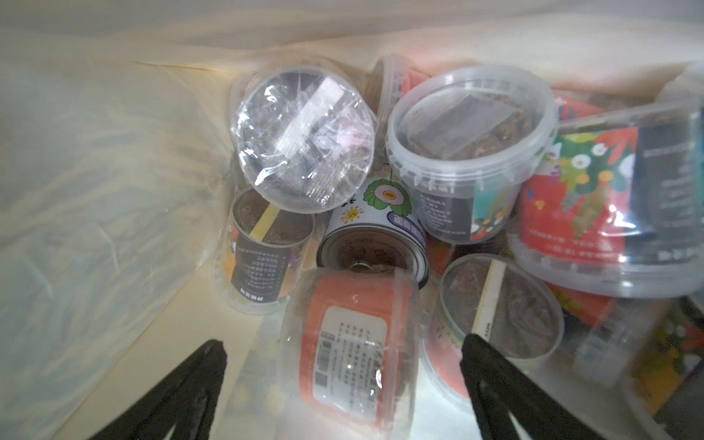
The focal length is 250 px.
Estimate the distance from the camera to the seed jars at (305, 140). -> Depth: 13.0 cm.
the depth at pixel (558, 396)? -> It's about 12.8 cm away.
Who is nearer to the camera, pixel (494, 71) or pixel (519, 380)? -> The closer one is pixel (519, 380).
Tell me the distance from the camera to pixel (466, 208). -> 11.7 cm from the camera.
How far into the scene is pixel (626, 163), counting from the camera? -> 9.7 cm.
